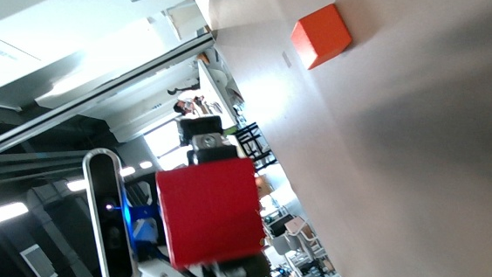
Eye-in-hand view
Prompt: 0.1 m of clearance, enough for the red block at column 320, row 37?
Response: yes

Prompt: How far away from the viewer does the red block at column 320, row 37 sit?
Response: Roughly 382 mm.

